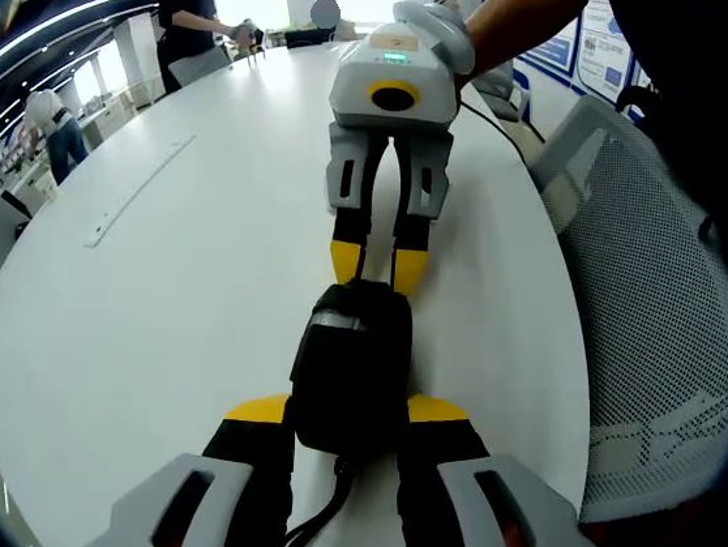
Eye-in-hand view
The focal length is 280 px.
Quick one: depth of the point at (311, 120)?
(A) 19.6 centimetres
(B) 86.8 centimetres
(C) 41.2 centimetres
(C)
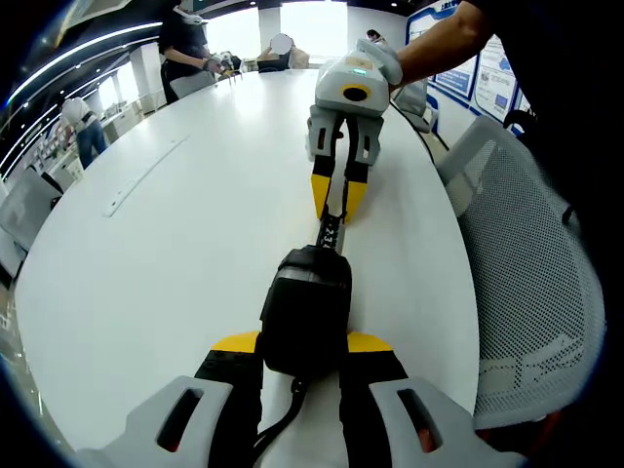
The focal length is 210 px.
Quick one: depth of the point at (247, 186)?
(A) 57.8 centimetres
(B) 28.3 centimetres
(B)
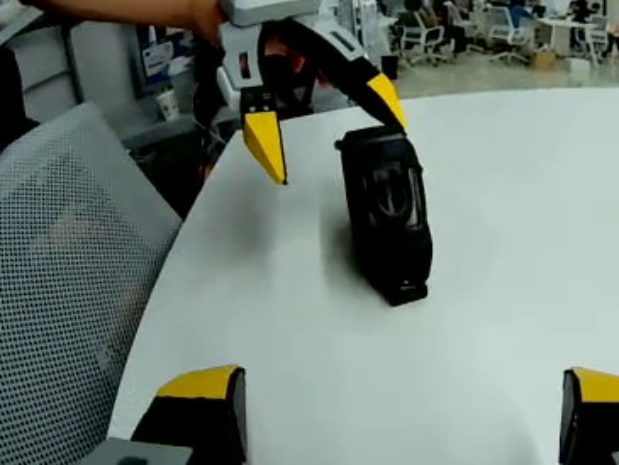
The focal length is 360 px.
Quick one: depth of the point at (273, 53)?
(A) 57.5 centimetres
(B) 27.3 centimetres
(B)
